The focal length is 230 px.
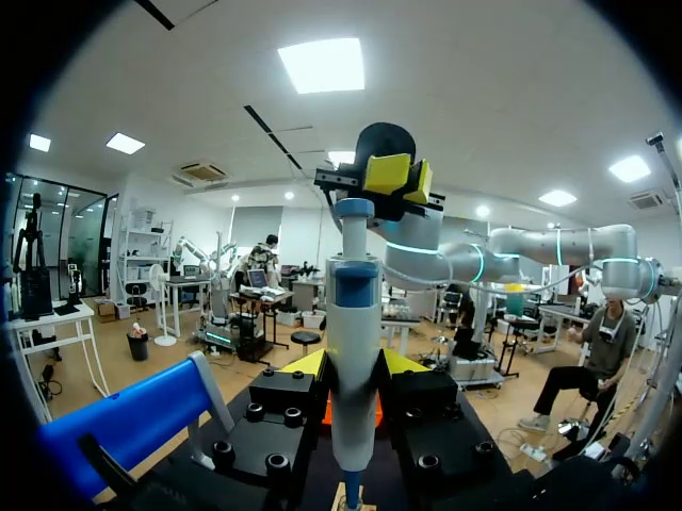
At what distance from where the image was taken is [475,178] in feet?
9.819

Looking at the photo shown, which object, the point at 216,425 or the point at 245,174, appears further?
the point at 245,174

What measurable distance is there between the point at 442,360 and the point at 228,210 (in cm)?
610.0

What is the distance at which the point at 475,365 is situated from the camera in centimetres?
179.9

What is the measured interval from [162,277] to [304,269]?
287.4 centimetres

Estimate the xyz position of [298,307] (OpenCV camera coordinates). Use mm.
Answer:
(-967, 747, 4040)

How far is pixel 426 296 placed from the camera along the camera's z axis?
4951 millimetres

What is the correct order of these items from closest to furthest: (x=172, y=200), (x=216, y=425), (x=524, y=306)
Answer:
(x=216, y=425), (x=524, y=306), (x=172, y=200)

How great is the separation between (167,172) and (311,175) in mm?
2879

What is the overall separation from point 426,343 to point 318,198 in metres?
3.649

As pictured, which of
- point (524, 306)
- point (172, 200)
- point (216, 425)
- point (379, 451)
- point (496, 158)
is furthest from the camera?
point (172, 200)

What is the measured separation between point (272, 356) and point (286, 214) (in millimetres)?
3734

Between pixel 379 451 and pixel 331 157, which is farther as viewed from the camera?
pixel 331 157

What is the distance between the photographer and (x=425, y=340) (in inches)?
137.52

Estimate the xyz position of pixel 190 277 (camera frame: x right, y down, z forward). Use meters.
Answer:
(-2.477, 0.165, 2.831)

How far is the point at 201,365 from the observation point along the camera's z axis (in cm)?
21.9

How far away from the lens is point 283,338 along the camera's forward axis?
3.055 m

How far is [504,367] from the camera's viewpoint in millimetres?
2147

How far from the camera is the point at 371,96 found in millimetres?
1584

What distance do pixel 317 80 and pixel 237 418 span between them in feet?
6.731

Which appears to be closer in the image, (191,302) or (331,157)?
(331,157)

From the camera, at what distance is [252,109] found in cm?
169.4

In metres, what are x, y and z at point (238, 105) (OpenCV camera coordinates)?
(-1.116, -1.584, 1.595)
